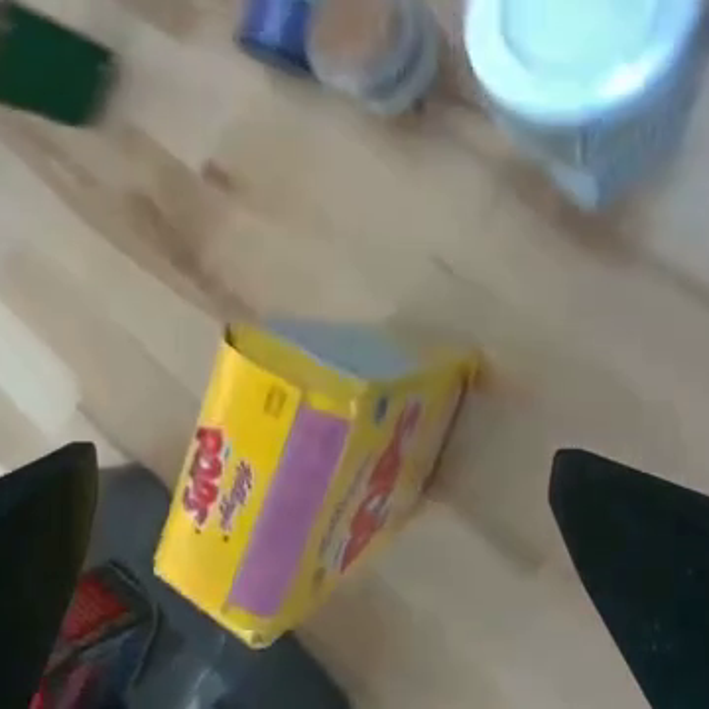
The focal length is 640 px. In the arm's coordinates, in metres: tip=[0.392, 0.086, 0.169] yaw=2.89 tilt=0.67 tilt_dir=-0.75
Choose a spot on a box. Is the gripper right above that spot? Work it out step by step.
Box: pixel (312, 473)
Where the gripper would land: (538, 395)
Error right in the image ~ -0.023 m
Error up in the image ~ -0.009 m
Image right, in the arm's axes = (cos(yaw), sin(yaw)) = (cos(2.89), sin(2.89)) = (-0.969, 0.249)
Image up, in the arm's axes = (-sin(yaw), cos(yaw)) = (-0.249, -0.969)
Move = error right * image right + error up * image up = -0.023 * (-0.969, 0.249) + (-0.009) * (-0.249, -0.969) = (0.025, 0.003) m
Target = tip + move = (0.392, 0.086) + (0.025, 0.003) = (0.417, 0.089) m
Distance to move = sqrt(0.025**2 + 0.003**2) = 0.025 m
Lined up (within 0.02 m)? 0.025 >= 0.02, so no
